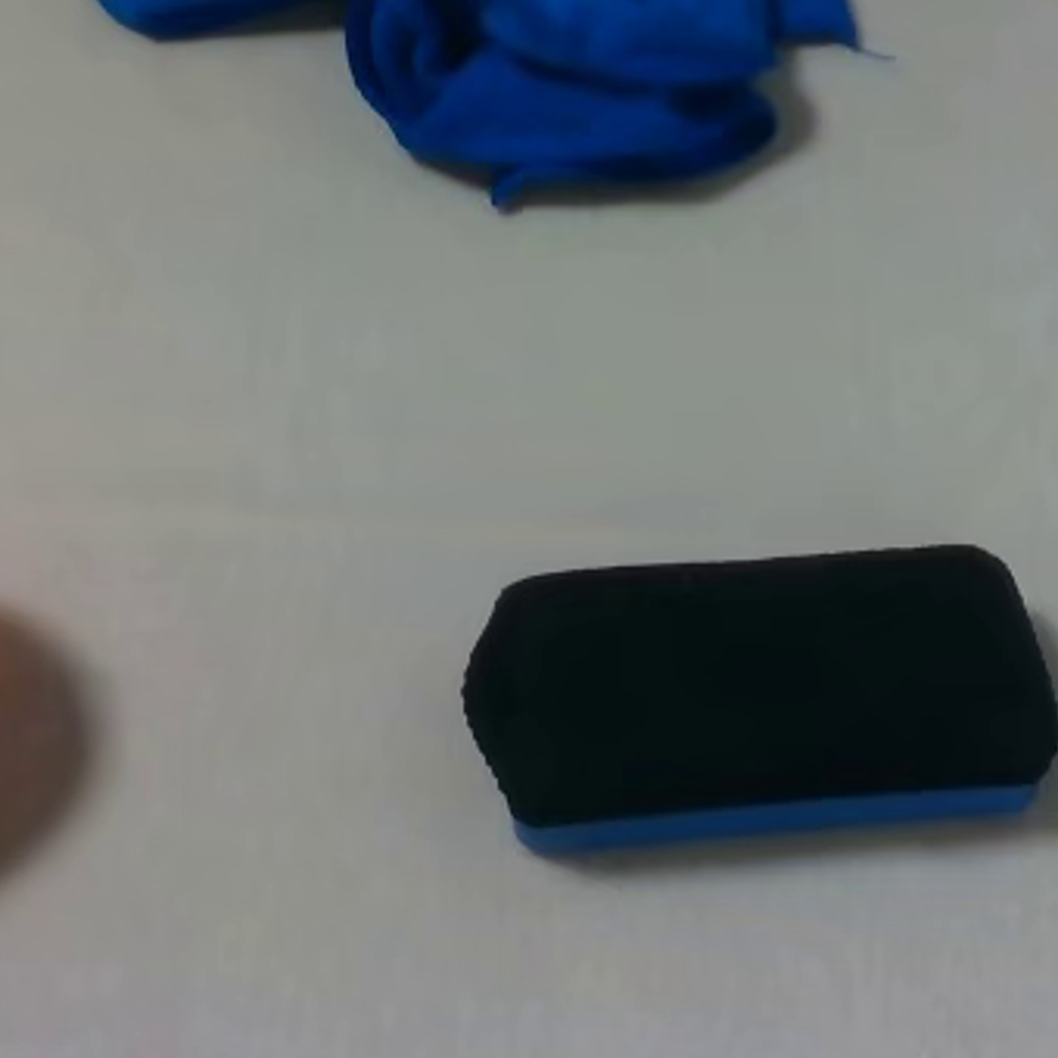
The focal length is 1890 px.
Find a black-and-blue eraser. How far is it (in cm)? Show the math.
Pixel: (767, 698)
Endpoints: (467, 722), (1050, 670)
Size in the image = √((1050 - 467)² + (722 - 670)²) = 585 px
Real size ≈ 12.2 cm
Depth = focal length · real size / size in the image = 1890 · 12.2 / 585 = 39.4 cm
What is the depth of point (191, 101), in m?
0.536
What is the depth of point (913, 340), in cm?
48.4
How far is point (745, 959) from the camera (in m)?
0.380
